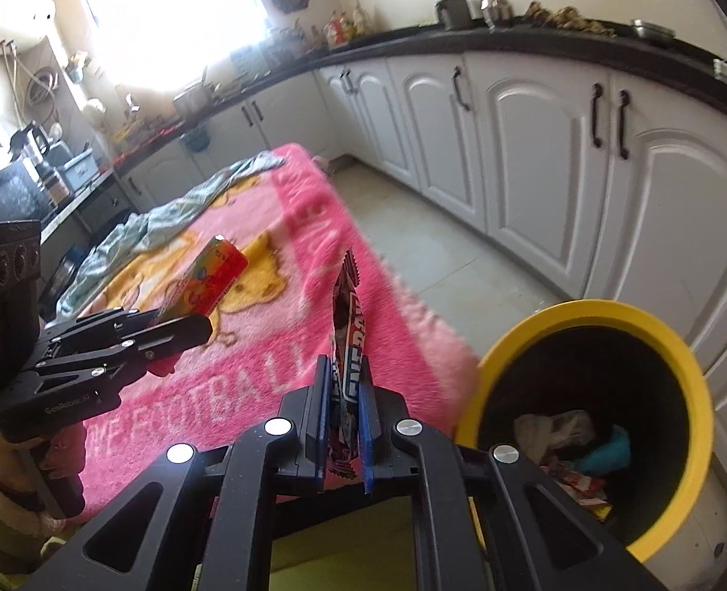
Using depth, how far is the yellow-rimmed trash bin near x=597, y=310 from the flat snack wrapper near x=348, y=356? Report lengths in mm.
296mm
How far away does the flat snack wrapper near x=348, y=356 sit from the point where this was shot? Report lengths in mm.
110mm
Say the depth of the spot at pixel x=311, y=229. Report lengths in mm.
421mm
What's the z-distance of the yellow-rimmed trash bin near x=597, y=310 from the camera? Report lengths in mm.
264mm
